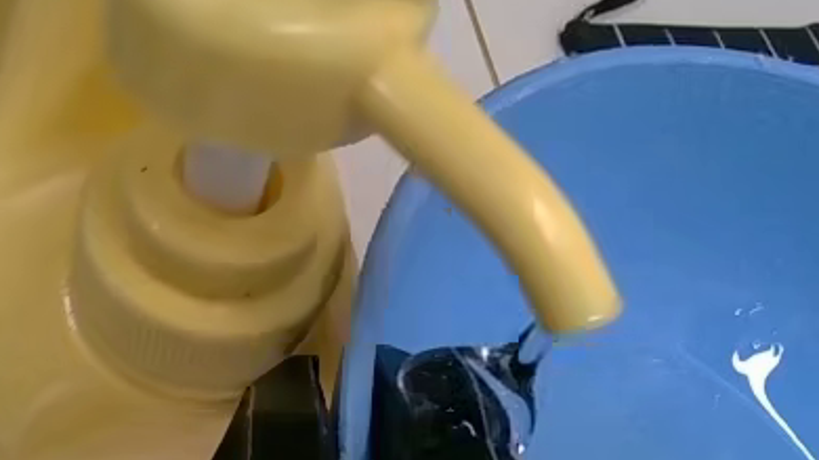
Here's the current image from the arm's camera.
Q1. ok so the spout and the light-blue bowl, which one is further away from the camera in this shot
A1. light-blue bowl

Q2. How long do you think the spout is? In cm, please. Leave out the unit.
A2. 2.8

